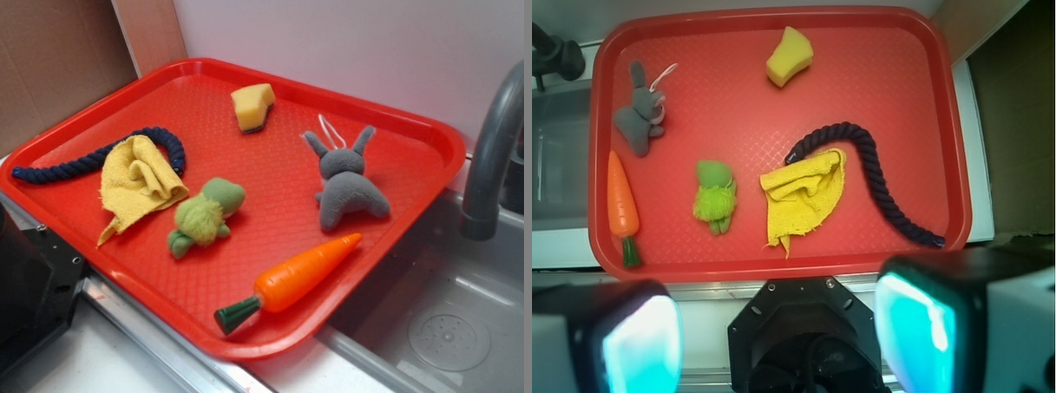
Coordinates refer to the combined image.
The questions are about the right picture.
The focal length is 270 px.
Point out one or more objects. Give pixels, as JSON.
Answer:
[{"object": "yellow sponge", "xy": [789, 56]}, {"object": "red tray", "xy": [883, 58]}, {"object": "grey plush rabbit", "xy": [641, 115]}, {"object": "green plush toy", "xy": [716, 196]}, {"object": "carrot", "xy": [621, 202]}, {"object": "dark blue rope", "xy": [877, 182]}]

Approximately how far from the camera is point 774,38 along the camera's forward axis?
29.8 cm
